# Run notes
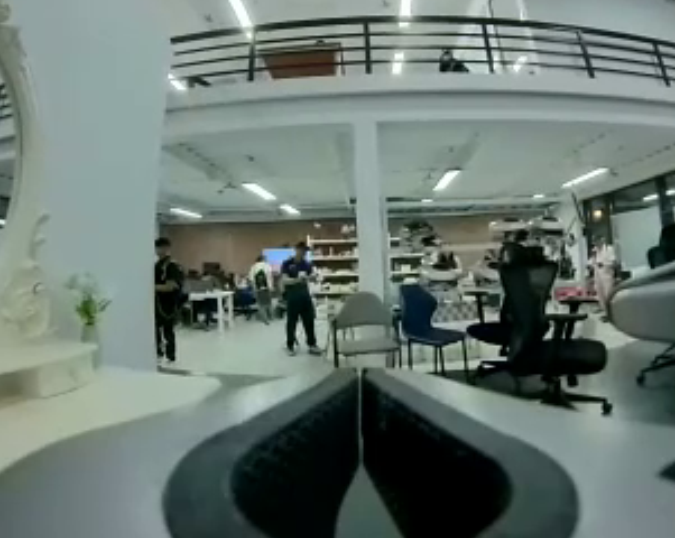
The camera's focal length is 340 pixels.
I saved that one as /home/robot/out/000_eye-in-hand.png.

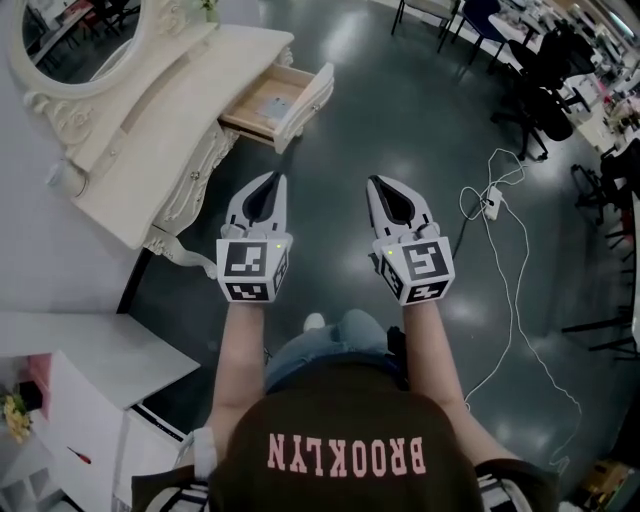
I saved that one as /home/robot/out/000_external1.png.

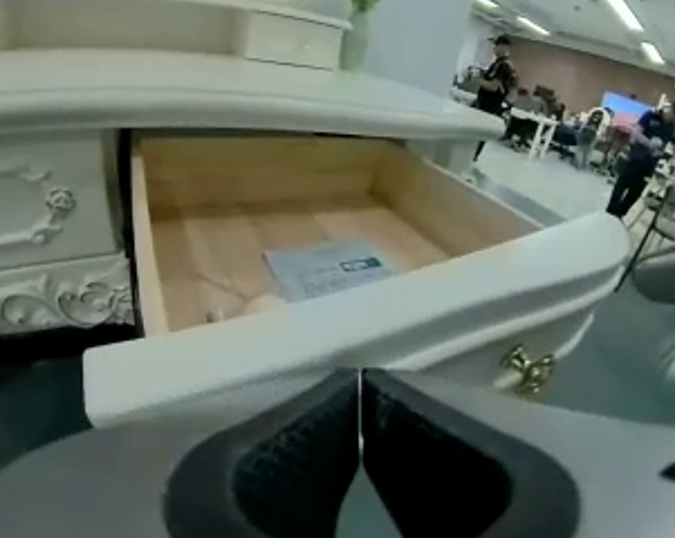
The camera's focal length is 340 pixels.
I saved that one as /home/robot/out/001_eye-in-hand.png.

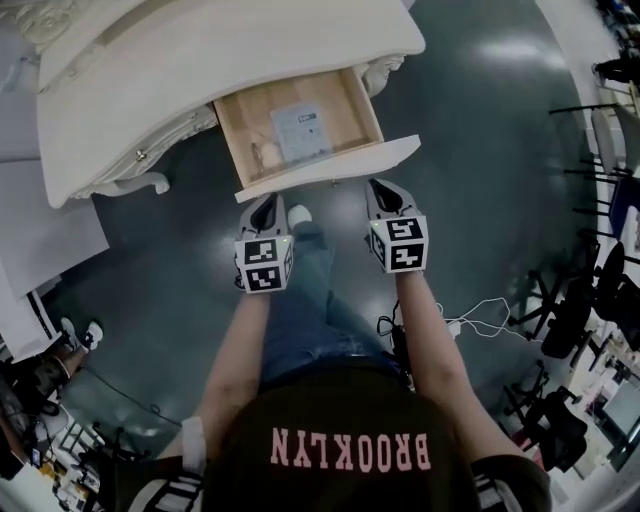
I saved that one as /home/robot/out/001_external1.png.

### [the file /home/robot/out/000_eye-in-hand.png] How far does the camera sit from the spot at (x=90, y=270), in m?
0.91 m

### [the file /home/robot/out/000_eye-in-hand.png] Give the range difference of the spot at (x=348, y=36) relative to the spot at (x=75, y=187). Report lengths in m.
2.34 m

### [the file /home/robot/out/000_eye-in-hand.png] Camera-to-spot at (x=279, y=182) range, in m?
5.17 m

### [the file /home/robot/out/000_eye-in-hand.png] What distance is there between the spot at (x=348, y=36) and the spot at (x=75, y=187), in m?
3.44 m

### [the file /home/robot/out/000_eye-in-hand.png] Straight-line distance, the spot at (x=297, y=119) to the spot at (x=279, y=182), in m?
2.09 m

